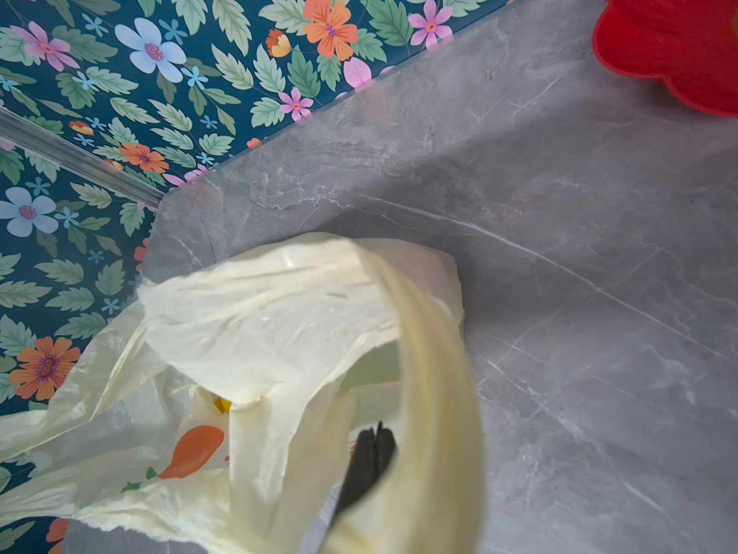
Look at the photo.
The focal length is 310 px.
camera-to-spot at pixel <558, 95> distance	0.300m
the spot at pixel <174, 259> observed depth	0.609m
which farther the spot at pixel <515, 473> or the spot at pixel <71, 204>	The spot at pixel <71, 204>
the spot at pixel <67, 42> / the spot at pixel <736, 140> distance	0.781m
depth order the spot at pixel <520, 104> vs the spot at pixel <67, 42> - farther	The spot at pixel <67, 42>
the spot at pixel <736, 140> depth	0.219m
